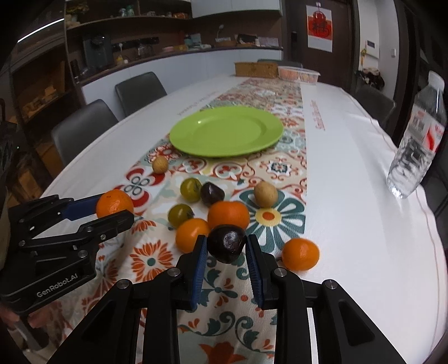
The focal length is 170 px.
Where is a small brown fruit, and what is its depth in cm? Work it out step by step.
Location: (266, 195)
Opposite edges: (256, 185), (273, 204)
Size in pixels = √((273 - 256)² + (204 - 185)²) = 25 px
Physical size ≈ 2.8 cm
Distance = focal length × physical size / size in pixels = 170 × 2.8 / 25 = 19.0 cm
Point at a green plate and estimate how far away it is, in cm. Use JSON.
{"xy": [232, 130], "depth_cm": 32.5}
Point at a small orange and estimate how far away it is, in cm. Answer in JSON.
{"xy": [301, 253], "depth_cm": 12.8}
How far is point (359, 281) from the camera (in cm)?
11.8
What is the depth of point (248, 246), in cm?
10.5
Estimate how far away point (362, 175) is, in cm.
22.3
